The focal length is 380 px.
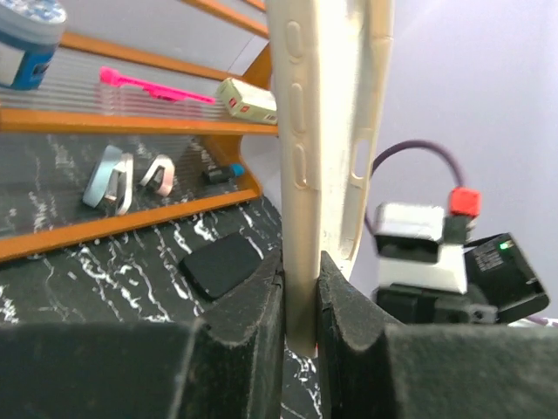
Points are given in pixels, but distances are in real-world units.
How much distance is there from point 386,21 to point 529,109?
0.613 m

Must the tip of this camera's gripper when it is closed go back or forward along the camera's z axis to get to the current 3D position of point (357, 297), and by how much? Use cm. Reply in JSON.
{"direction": "back", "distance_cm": 5.4}

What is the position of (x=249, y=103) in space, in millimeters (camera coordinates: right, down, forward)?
(-44, -164, 590)

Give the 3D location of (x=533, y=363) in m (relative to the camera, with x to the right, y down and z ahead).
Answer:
(0.022, 0.013, 0.030)

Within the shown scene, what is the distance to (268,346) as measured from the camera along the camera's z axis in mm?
78

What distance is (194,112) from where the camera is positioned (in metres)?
0.533

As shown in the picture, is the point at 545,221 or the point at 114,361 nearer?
the point at 114,361

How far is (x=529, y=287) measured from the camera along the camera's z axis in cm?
27.9

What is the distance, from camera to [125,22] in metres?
0.538

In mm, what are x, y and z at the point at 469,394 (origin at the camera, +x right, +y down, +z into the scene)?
(15, 15, 29)

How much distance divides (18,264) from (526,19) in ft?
2.535

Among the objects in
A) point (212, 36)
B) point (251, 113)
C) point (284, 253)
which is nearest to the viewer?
point (284, 253)

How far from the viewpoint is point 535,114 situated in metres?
0.590

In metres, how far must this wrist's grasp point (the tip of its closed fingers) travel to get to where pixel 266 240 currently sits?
0.572

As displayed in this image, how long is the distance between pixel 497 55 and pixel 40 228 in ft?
2.326

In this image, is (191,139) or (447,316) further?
(191,139)

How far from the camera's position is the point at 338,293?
3.79 inches

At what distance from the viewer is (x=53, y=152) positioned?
52.1cm

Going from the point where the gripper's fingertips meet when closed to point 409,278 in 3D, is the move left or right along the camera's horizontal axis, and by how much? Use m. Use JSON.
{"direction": "right", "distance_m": 0.079}

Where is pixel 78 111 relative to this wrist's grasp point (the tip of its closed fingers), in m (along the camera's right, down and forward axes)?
(-0.199, -0.113, 0.223)

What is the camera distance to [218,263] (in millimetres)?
587

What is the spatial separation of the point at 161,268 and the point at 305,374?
0.263 metres

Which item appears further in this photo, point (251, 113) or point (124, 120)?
point (251, 113)

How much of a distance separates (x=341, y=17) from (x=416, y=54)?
2.067ft

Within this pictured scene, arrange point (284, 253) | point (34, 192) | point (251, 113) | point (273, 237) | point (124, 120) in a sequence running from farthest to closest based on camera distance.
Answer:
point (273, 237) → point (251, 113) → point (34, 192) → point (124, 120) → point (284, 253)

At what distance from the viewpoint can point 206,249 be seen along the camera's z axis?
1.934 ft

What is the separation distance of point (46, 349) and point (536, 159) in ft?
2.411
